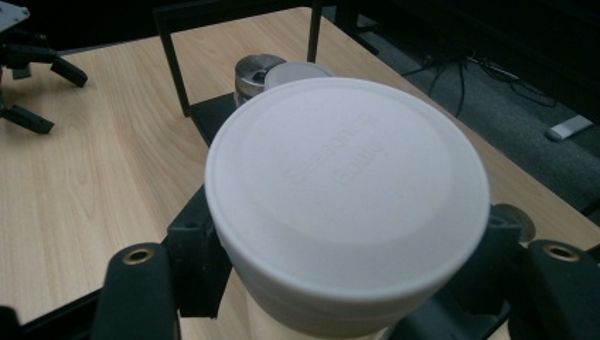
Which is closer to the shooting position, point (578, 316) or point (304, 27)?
point (578, 316)

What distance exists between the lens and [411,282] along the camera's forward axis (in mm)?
55

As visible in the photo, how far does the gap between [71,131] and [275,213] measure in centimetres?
41.9

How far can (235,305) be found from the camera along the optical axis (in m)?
0.266

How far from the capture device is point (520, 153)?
1363 mm

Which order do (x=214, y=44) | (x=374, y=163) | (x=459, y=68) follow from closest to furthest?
(x=374, y=163), (x=214, y=44), (x=459, y=68)

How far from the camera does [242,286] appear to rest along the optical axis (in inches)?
10.87

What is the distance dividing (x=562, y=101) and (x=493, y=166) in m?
0.207

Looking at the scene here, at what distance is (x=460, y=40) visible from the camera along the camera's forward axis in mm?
250

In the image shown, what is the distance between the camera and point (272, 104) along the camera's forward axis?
0.271 feet

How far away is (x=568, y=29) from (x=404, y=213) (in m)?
0.217

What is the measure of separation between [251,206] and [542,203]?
16.90 inches

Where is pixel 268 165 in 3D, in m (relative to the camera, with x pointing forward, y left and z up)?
(0.071, 0.007, 0.001)

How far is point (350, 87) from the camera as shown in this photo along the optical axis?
0.286 feet

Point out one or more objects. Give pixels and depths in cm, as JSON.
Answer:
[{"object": "lid", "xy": [347, 191], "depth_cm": 6.7}]

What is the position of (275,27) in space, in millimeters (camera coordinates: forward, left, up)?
(574, 45, 267)

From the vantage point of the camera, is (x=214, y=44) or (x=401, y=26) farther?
(x=401, y=26)

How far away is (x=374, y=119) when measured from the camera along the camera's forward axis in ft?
0.261
